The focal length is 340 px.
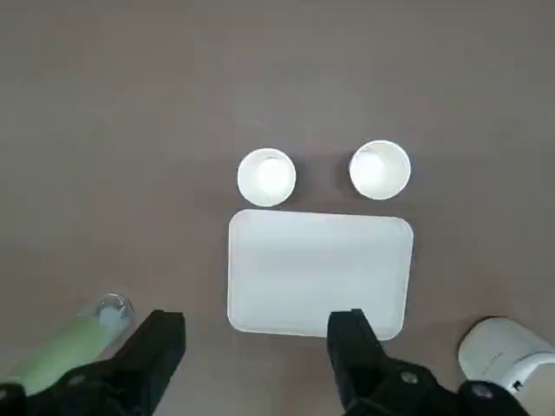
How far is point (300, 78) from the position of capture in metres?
0.53

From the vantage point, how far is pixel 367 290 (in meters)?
0.57

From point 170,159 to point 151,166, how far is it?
3.5 cm

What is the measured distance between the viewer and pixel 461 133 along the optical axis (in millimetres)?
529

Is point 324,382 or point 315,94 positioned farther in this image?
point 324,382

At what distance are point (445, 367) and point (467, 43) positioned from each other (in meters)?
0.54

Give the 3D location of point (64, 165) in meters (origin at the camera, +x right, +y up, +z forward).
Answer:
(-0.370, 0.080, 0.572)

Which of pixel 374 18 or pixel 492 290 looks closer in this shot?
pixel 374 18

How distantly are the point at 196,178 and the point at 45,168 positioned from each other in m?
0.27

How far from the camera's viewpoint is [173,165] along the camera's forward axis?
56.2 cm

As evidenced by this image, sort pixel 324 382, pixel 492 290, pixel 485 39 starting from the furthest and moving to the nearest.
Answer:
pixel 324 382 > pixel 492 290 > pixel 485 39

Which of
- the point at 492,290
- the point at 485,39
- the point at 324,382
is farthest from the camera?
the point at 324,382

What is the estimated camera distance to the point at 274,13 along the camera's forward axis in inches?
20.30

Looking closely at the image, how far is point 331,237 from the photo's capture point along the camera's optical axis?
0.56 m

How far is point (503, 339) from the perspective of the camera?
1.672 feet

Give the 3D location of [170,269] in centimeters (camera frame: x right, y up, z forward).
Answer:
(-19.3, -10.1, 59.0)

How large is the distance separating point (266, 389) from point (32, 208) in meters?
0.53

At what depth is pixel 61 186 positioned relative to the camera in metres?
0.58

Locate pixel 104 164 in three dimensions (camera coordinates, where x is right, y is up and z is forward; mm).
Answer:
(-299, 81, 567)

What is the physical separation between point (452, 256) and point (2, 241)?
0.79 meters

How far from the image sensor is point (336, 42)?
1.699ft

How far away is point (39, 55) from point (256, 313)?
22.10 inches
